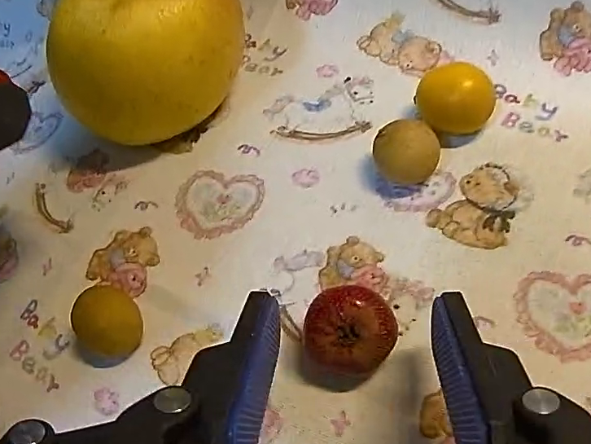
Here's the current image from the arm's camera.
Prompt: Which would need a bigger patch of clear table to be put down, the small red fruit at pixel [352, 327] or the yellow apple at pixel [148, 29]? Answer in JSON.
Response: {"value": "the yellow apple"}

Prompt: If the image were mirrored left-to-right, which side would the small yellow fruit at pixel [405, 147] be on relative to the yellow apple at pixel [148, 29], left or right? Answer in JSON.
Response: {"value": "left"}

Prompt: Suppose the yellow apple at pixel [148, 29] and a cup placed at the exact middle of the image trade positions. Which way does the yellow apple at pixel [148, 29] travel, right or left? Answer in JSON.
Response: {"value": "right"}

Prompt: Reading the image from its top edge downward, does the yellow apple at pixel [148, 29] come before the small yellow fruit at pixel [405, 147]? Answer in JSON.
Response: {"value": "yes"}

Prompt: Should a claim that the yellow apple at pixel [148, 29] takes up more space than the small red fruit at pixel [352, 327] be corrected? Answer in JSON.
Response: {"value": "no"}

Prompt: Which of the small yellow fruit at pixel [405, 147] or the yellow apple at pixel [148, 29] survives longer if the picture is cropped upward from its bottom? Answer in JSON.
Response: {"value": "the yellow apple"}

